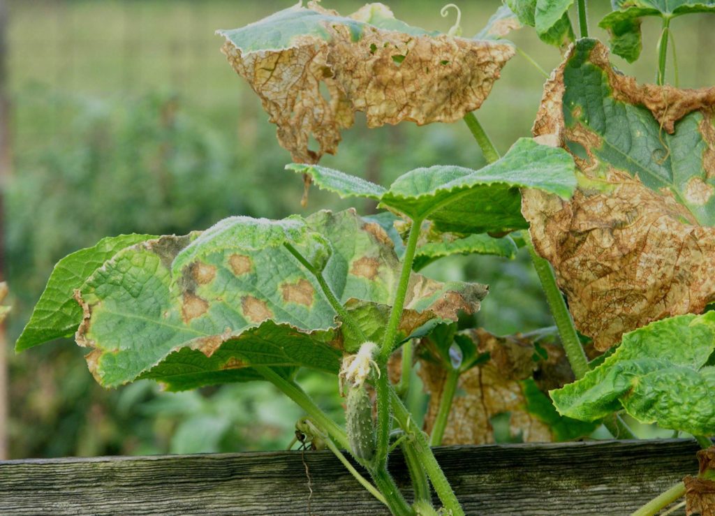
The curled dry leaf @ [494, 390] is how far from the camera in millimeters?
668 millimetres
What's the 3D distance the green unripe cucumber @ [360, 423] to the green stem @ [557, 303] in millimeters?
132 millimetres
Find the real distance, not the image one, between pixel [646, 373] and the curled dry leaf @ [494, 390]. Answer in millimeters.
207 millimetres
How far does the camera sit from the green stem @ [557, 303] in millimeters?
574 millimetres
